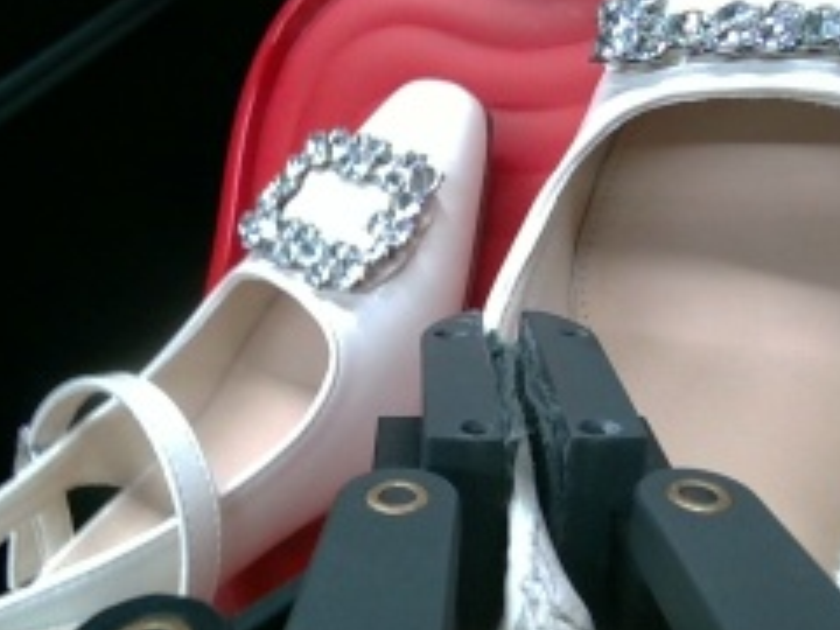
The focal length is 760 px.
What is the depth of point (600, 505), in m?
0.080
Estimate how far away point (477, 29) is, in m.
0.233
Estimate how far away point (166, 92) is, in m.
1.152
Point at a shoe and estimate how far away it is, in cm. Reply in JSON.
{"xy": [225, 435], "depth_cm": 21.8}
